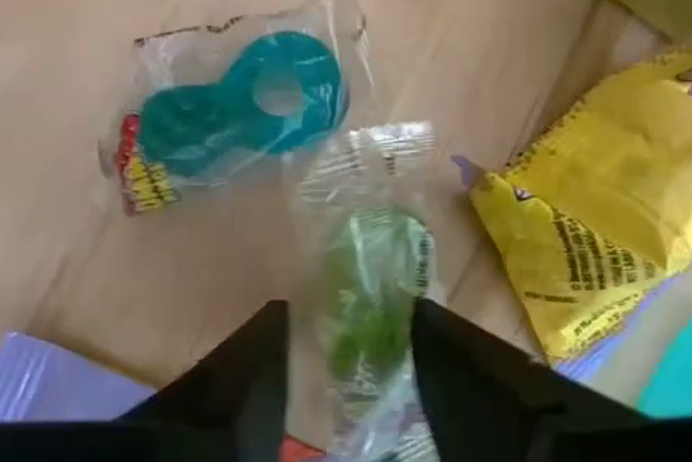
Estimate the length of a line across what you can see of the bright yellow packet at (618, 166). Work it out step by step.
Real span ≈ 4.0 cm
Edge pixels: (571, 107), (691, 259)
Apparent span = √((691 - 571)² + (259 - 107)²) = 194 px
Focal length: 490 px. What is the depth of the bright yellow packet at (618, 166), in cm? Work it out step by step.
Depth = focal length · real span / apparent span = 490 · 4.0 / 194 = 10.1 cm
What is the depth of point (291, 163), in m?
0.107
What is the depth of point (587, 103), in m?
0.108
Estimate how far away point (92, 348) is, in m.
0.102
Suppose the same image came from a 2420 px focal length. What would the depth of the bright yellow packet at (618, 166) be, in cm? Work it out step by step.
Depth = focal length · real span / apparent span = 2420 · 4.0 / 194 = 49.9 cm
